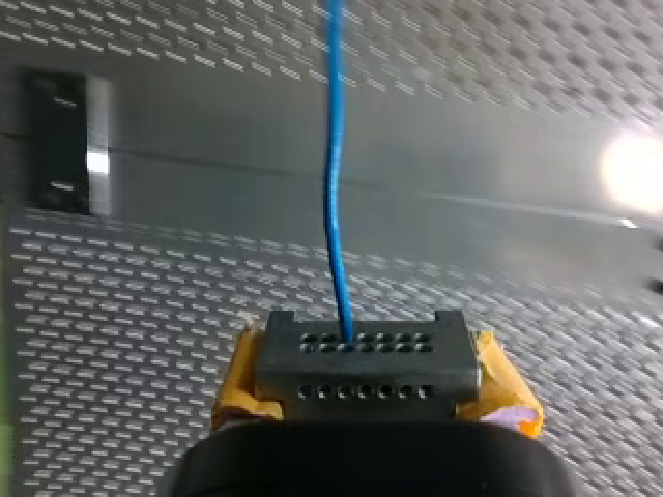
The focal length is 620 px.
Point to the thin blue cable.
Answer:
(332, 156)

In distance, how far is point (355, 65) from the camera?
17.07 inches

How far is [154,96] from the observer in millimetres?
453

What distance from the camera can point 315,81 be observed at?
17.27 inches

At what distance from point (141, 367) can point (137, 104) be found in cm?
20.5

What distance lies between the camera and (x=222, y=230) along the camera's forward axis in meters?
0.472

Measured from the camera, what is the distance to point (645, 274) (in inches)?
17.57

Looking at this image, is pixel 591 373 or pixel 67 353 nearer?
pixel 591 373

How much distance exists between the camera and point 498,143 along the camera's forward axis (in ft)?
1.431

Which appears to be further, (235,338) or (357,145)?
(235,338)

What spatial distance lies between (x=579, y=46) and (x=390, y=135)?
13.8 cm

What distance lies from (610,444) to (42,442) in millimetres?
465

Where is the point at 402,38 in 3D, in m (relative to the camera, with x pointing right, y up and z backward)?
(0.049, 0.142, -0.426)

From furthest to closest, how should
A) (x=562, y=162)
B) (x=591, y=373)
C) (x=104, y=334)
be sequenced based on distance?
1. (x=104, y=334)
2. (x=591, y=373)
3. (x=562, y=162)

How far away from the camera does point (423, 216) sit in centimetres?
45.4

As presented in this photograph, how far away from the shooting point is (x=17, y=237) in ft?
1.608

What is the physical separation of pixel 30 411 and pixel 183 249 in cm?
19.8

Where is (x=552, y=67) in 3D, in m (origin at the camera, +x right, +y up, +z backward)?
(0.149, 0.122, -0.421)
